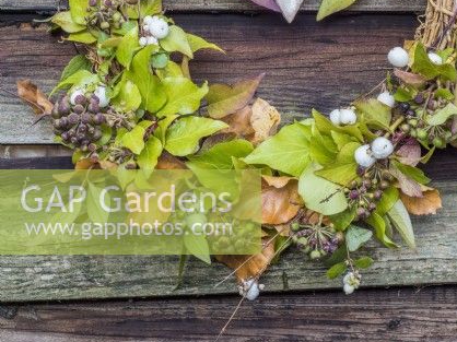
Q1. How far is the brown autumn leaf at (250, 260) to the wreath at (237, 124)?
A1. 0.096 metres.

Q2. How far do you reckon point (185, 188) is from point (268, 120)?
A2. 0.075 metres.

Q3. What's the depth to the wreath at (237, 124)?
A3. 0.877 metres.

